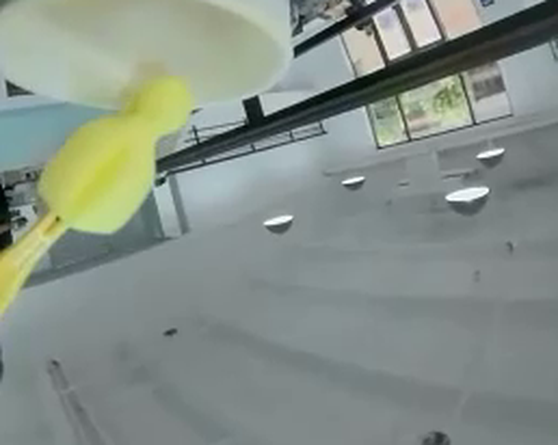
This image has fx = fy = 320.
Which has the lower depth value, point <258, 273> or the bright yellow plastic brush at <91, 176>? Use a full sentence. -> Looking at point <258, 273> and the bright yellow plastic brush at <91, 176>, what sits nearer the lens is the bright yellow plastic brush at <91, 176>.
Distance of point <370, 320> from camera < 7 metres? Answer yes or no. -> yes
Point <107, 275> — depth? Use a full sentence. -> Relative to the camera, point <107, 275> sits at a depth of 4.77 metres.
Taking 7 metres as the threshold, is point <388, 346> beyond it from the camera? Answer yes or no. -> no
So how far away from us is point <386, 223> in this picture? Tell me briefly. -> Point <386, 223> lies at roughly 7.12 metres from the camera.
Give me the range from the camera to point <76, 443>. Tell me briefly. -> The camera is separated from point <76, 443> by 2.54 metres.
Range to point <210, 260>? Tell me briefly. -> The range from the camera to point <210, 260> is 5.99 metres.
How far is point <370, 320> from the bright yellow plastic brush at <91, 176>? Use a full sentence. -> The 3D distance between point <370, 320> and the bright yellow plastic brush at <91, 176> comes to 4.98 metres.
